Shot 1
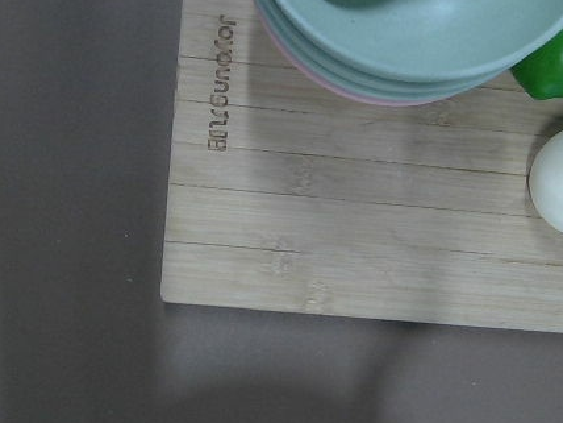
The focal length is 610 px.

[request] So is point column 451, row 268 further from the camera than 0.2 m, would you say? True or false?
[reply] true
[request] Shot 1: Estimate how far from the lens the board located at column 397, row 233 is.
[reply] 0.329 m
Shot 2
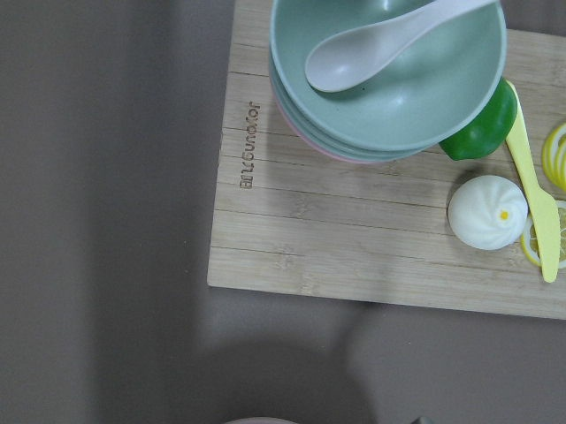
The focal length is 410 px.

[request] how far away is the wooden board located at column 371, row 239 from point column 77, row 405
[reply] 0.292 m
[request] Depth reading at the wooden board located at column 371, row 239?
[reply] 0.340 m
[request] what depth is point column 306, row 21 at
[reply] 0.259 m
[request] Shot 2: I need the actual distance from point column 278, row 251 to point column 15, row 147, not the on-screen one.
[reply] 0.236 m
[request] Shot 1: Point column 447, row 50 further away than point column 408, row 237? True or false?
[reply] false
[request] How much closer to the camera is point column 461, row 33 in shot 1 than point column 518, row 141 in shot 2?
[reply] 0.082 m
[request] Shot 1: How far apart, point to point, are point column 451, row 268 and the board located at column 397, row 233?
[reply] 0.035 m
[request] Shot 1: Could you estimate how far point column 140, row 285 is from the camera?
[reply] 0.344 m
